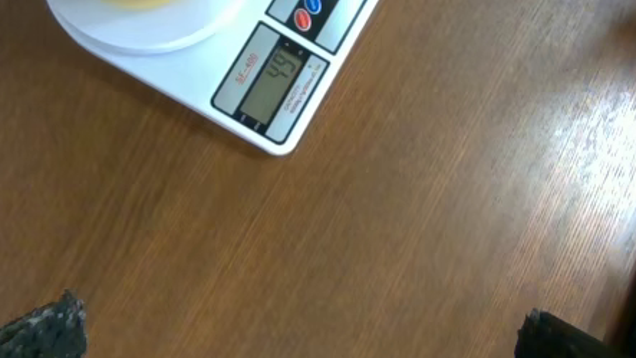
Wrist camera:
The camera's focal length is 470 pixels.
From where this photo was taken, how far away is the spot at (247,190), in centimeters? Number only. 31.6
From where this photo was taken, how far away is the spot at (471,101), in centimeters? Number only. 33.8
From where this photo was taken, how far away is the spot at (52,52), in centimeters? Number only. 32.1
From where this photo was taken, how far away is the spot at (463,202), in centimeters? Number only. 32.6
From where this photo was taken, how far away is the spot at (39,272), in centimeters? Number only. 29.8
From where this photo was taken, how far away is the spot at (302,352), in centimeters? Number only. 30.3
